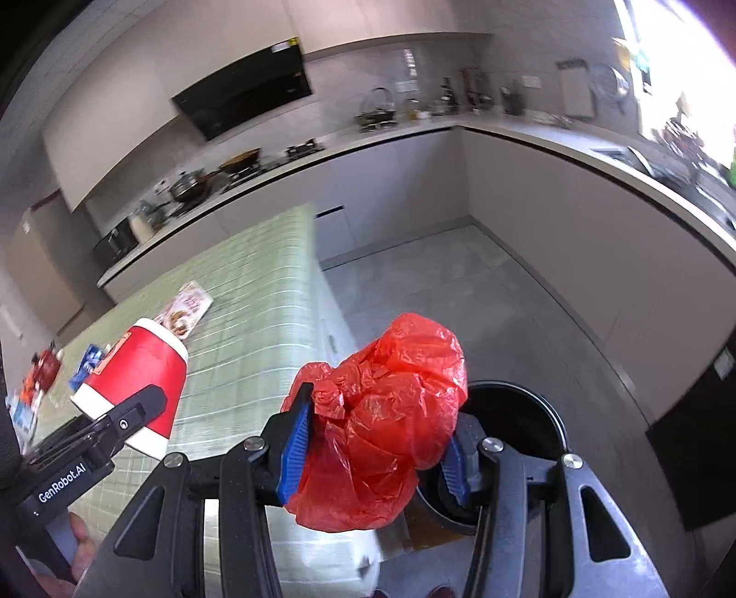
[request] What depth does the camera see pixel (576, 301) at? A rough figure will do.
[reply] Depth: 42 inches.
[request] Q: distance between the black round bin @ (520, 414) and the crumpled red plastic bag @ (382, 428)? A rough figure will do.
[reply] About 17 inches.
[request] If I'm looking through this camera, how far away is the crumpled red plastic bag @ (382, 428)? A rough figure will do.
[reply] 3 inches, roughly.
